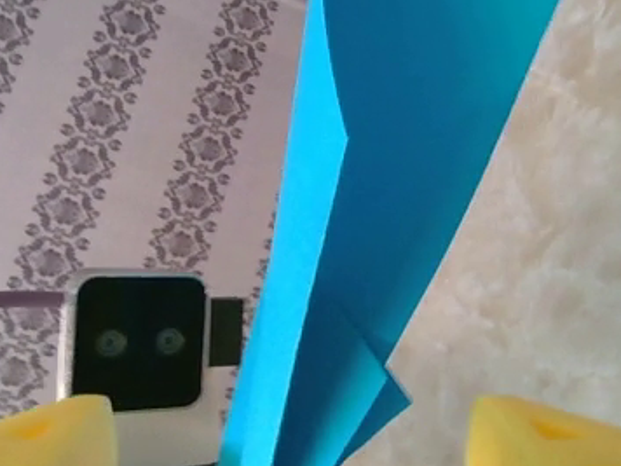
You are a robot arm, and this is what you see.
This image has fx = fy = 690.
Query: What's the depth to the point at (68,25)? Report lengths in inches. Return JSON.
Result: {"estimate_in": 31.6}
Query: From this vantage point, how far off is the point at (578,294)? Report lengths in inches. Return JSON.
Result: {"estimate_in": 17.9}
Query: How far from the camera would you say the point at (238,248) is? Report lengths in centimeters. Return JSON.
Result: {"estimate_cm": 84.0}
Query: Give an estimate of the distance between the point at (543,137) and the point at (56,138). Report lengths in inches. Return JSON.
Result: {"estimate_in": 21.4}
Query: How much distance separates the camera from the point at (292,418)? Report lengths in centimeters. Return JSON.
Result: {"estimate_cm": 13.7}
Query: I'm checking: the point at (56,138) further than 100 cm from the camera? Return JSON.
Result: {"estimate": false}
